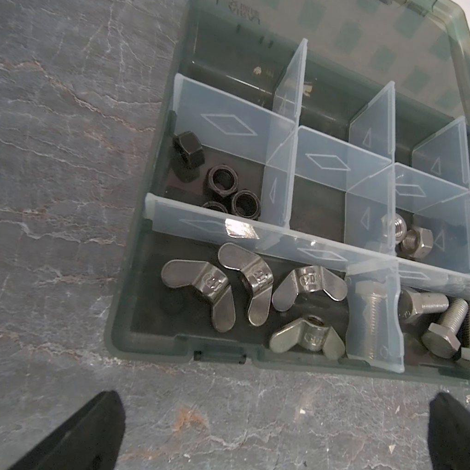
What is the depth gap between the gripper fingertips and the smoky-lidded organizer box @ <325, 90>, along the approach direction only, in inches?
Counting only the direction the gripper points, the smoky-lidded organizer box @ <325, 90> is ahead of the jaw tips by 8.1 in.
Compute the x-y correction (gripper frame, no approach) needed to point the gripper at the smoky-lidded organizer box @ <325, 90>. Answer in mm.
To center the smoky-lidded organizer box @ <325, 90> on the tool axis, the gripper moves 46 mm to the right and 74 mm up.
